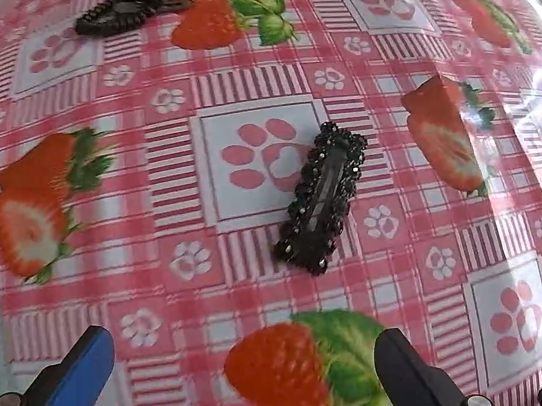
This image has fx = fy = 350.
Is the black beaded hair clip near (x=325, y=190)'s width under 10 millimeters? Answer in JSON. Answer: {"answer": false}
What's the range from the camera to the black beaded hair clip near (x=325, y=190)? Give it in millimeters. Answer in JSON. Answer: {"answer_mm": 165}
